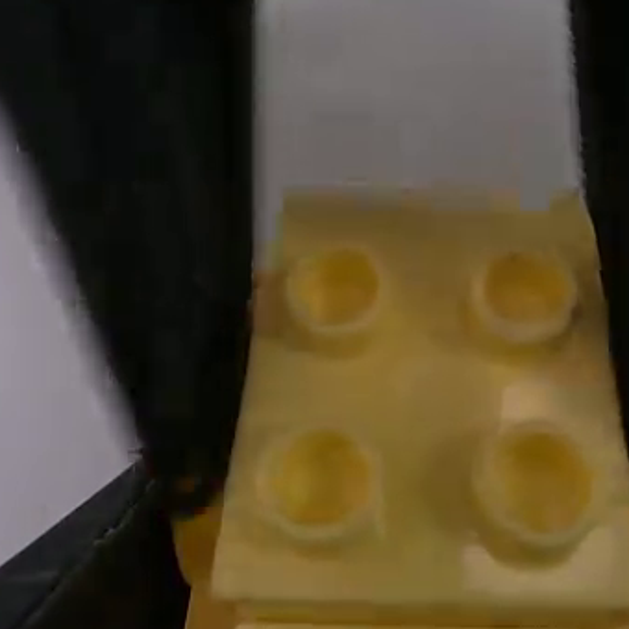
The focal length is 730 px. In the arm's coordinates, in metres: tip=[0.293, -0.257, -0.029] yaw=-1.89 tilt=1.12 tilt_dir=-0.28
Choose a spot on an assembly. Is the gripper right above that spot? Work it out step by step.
Assembly: at (433, 387)
Going straight down, the gripper lands at: (421, 479)
Error right in the image ≈ 0.004 m
Error up in the image ≈ -0.004 m
Image right, in the arm's axes = (cos(yaw), sin(yaw)) = (cos(-1.89), sin(-1.89)) = (-0.314, -0.949)
Image up, in the arm's axes = (-sin(yaw), cos(yaw)) = (0.949, -0.314)
Move = error right × image right + error up × image up = 0.004 × (-0.314, -0.949) + (-0.004) × (0.949, -0.314) = (-0.005, -0.003) m
New position = tip + move = (0.293, -0.257) + (-0.005, -0.003) = (0.288, -0.260) m
Distance to move = √((-0.005)² + (-0.003)²) = 0.006 m
Lined up (within 0.02 m)? 0.006 < 0.02, so yes
